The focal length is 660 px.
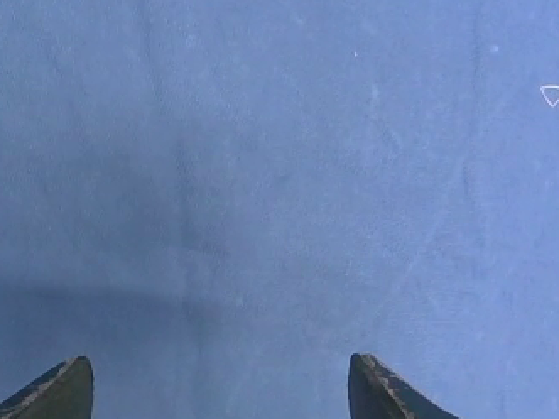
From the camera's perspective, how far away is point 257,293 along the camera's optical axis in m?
0.197

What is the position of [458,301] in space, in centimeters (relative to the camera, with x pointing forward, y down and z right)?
(22.7, 3.2, 6.2)

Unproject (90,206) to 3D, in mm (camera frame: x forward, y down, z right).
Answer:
(175, -1, -51)

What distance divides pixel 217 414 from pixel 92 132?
9.1 cm

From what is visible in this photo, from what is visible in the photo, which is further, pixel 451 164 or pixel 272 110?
pixel 451 164

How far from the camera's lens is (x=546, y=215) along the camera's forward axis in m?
0.239

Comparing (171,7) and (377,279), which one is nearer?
(171,7)

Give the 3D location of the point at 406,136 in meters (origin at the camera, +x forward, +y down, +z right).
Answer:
(0.211, -0.023, 0.040)

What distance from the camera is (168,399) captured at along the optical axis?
18.9 centimetres

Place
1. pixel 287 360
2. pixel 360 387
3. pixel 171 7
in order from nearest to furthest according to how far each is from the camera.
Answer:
pixel 360 387 < pixel 171 7 < pixel 287 360

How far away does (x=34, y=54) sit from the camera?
6.55 inches

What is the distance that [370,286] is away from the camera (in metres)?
0.212

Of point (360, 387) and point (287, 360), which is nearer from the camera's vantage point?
point (360, 387)

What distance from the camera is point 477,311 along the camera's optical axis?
0.231 metres

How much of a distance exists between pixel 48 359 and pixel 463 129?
0.482ft

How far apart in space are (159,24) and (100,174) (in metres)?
0.043

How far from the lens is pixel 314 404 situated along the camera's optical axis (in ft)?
0.684

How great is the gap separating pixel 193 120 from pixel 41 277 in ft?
0.195

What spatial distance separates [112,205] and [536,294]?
0.515 feet

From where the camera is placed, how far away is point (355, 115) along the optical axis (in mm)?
204

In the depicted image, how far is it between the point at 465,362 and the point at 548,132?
85mm

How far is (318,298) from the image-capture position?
0.205 metres

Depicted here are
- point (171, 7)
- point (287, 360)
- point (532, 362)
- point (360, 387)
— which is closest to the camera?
point (360, 387)
